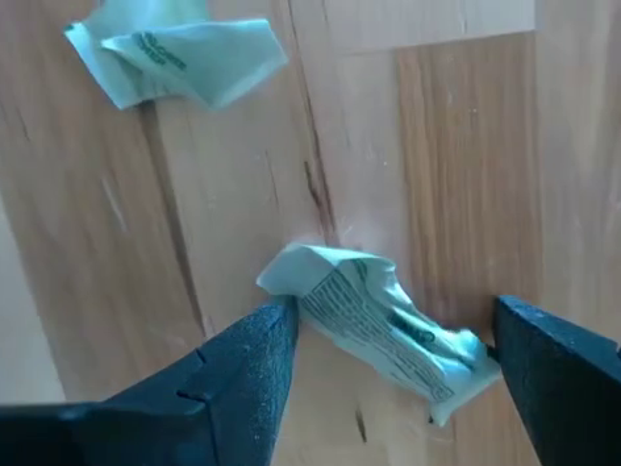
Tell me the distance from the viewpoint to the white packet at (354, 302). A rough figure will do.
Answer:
roughly 0.10 metres
